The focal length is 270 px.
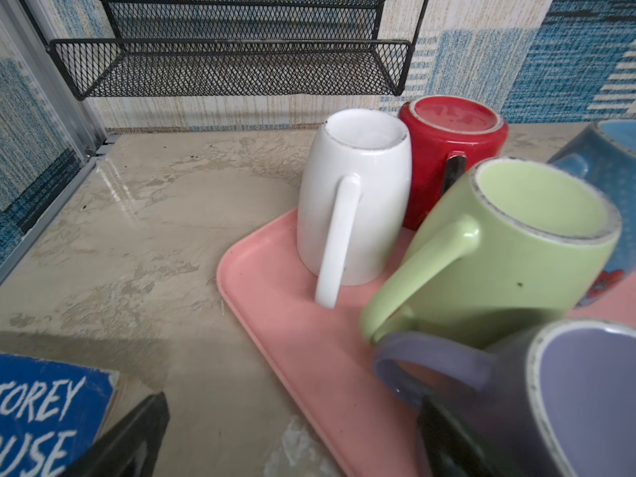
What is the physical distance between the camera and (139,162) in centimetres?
31.1

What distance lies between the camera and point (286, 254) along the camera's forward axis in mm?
234

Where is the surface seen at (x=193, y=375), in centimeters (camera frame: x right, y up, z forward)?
(-8.0, -8.1, 16.6)

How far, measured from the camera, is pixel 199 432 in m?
0.148

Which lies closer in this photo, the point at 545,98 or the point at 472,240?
the point at 472,240

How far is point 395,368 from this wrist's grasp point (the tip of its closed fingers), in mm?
77

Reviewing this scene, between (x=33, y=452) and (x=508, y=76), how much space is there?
0.593 metres

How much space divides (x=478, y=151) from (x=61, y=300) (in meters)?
0.331

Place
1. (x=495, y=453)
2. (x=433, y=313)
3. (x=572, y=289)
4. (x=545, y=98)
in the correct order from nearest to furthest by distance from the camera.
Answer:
(x=495, y=453)
(x=572, y=289)
(x=433, y=313)
(x=545, y=98)

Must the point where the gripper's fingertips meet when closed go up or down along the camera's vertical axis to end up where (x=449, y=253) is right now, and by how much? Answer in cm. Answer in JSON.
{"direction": "up", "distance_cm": 4.2}

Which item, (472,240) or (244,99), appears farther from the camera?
(244,99)

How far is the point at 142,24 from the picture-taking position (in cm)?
29.4

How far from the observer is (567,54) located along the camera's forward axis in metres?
0.404

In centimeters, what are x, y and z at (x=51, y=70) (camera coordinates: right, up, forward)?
(-34.1, 20.1, 30.2)

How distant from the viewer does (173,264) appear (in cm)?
21.8

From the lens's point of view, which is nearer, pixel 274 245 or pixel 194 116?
pixel 274 245

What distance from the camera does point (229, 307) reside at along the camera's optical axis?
198 millimetres

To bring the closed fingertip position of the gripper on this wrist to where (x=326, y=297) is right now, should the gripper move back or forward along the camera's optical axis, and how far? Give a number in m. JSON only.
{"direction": "forward", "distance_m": 0.076}

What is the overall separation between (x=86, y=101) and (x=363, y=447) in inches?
19.42

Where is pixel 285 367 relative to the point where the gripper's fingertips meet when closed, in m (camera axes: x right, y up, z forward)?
(-0.012, -0.030, 0.079)

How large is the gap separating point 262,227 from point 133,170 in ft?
0.612

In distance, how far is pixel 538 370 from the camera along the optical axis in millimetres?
96

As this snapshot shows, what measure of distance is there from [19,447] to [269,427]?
0.116m

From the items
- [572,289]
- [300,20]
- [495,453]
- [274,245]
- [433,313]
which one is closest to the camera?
[495,453]

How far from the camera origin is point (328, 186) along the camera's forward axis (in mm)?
162

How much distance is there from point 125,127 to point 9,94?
0.397 feet

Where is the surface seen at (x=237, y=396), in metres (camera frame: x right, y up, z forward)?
(-0.050, -0.090, 0.161)
